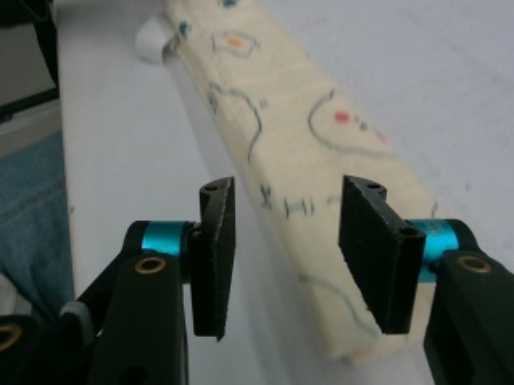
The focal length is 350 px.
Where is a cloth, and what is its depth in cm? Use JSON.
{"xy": [302, 137], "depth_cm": 19.0}
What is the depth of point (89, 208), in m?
0.204
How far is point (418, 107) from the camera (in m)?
0.200
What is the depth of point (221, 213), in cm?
8.2
